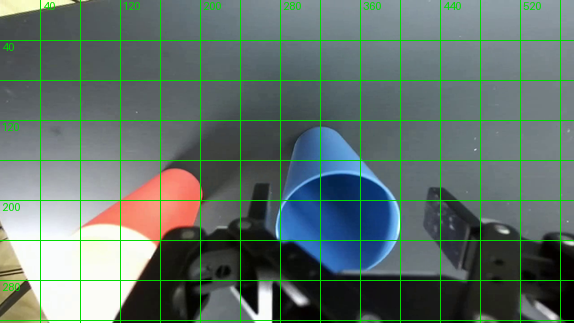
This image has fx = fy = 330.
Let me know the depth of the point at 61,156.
37.9cm or so.
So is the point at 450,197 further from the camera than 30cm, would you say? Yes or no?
no
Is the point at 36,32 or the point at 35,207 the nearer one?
I'd say the point at 36,32.
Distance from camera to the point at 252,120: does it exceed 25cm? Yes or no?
yes
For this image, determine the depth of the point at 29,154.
The camera is 37.9cm from the point at 29,154.
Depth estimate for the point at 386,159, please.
The point at 386,159 sits about 37.8cm away.
